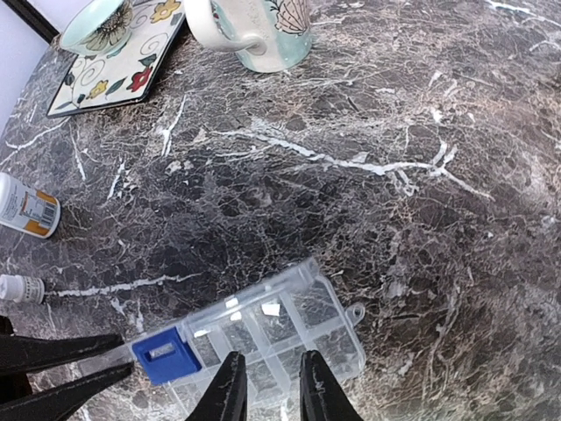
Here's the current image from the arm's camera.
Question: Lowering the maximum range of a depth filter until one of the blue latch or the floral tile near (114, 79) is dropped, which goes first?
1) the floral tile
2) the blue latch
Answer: 1

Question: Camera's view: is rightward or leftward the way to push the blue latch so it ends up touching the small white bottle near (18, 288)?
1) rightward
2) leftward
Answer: 2

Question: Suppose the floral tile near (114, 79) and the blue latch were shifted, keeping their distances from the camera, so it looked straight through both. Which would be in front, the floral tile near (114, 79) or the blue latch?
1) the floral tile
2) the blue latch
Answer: 2

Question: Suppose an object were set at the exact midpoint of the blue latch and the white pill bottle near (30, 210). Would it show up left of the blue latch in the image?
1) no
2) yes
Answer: 2

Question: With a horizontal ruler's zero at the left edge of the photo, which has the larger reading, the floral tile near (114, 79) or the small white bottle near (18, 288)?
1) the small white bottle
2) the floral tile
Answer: 2

